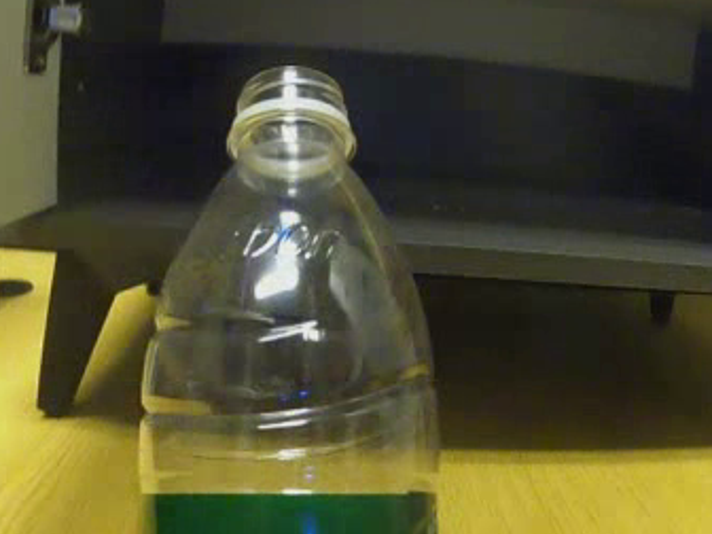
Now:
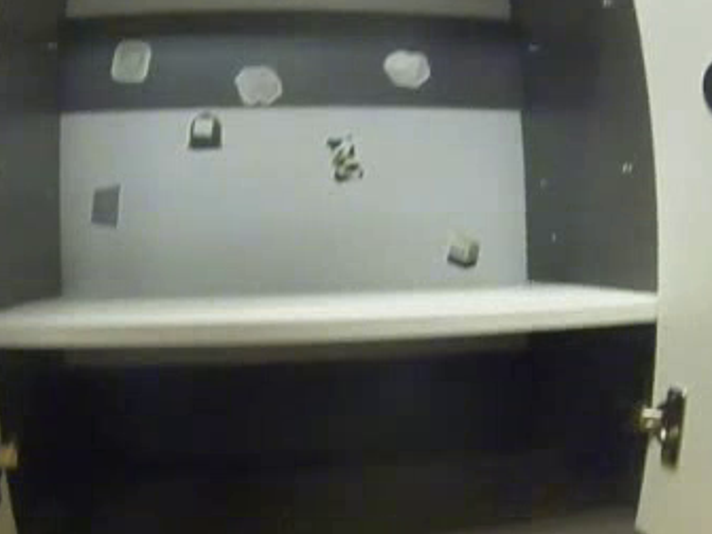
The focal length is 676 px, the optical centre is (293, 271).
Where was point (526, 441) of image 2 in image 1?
[674, 197]
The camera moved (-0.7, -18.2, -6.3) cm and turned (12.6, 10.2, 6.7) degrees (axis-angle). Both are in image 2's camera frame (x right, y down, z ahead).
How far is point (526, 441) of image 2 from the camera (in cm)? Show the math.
In image 1: (674, 197)
Lens distortion: too large to triangulate
Depth by eye ≈ 64.8 cm
